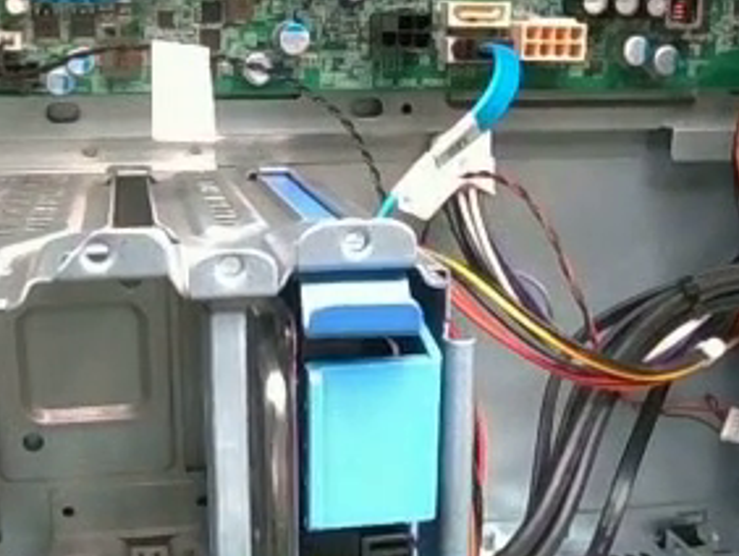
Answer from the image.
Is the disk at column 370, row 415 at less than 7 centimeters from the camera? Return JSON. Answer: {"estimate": false}
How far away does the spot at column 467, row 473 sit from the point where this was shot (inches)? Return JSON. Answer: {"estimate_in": 6.9}
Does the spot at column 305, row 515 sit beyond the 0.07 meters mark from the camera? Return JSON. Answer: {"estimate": true}
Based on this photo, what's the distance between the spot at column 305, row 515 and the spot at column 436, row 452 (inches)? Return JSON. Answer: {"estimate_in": 0.9}
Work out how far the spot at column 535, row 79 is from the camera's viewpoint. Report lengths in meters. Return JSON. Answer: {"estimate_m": 0.301}
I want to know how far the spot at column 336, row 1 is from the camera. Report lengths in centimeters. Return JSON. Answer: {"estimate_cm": 28.2}
